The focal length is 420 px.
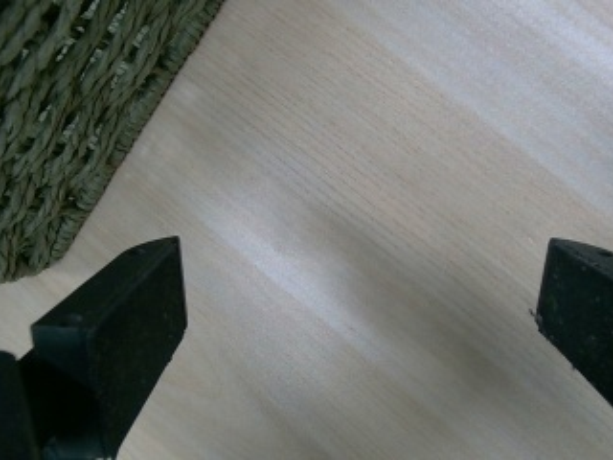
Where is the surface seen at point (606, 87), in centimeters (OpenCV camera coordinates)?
(8.6, -4.1, 11.5)

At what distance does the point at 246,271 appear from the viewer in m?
0.149

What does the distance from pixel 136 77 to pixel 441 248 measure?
10.7 cm

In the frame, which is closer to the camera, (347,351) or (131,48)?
(131,48)

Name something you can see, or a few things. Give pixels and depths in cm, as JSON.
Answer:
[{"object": "table", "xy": [454, 144], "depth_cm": 12.7}]

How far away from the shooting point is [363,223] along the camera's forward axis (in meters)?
0.137

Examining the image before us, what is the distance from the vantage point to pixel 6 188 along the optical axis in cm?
11.5

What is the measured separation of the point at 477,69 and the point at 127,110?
0.109m

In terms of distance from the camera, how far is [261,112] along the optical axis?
139 mm

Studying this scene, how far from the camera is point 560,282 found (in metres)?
0.085

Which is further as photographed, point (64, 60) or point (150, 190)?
point (150, 190)

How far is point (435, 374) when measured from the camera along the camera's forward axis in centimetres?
13.9

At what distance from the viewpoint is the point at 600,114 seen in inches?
4.58

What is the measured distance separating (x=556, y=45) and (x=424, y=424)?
0.418 ft

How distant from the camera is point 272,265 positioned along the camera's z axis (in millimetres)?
146

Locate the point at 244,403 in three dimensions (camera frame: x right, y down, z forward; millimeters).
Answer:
(-23, 65, 157)

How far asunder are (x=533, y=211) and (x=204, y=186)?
0.108 m
